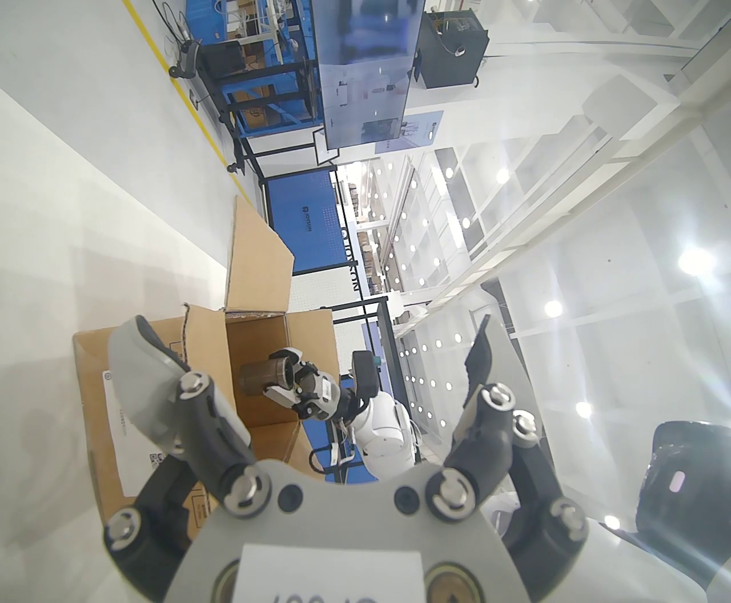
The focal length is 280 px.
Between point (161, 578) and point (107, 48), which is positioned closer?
point (161, 578)

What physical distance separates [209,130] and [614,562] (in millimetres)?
3166

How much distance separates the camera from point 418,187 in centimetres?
560.8

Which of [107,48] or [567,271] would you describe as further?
[567,271]

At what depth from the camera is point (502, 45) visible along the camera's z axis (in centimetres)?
275.0

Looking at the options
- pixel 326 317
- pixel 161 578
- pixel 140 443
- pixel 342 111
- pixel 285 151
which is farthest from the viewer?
pixel 285 151

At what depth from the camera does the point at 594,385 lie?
4033mm

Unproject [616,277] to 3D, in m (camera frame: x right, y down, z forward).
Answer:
(3.934, -0.421, 3.812)

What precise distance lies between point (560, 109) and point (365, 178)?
10.480ft

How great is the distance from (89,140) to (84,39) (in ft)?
1.604

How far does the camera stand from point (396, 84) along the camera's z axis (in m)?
2.313

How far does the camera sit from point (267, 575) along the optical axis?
0.045 m

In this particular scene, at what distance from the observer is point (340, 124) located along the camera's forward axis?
258.4 centimetres

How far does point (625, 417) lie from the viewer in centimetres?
378.5

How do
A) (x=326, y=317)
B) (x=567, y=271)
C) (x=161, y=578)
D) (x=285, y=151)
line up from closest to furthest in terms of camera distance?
(x=161, y=578), (x=326, y=317), (x=285, y=151), (x=567, y=271)

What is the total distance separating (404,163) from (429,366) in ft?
14.193

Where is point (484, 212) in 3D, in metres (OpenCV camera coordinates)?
(2.540, -1.769, 5.067)

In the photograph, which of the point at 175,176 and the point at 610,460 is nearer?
the point at 175,176

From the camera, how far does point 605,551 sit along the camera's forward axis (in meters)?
0.353

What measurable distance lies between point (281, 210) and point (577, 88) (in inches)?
157.34

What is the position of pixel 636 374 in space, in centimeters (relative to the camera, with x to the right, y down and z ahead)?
(413.5, 98.6, 365.9)

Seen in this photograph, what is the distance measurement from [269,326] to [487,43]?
3617 millimetres

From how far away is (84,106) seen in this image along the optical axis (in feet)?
3.365
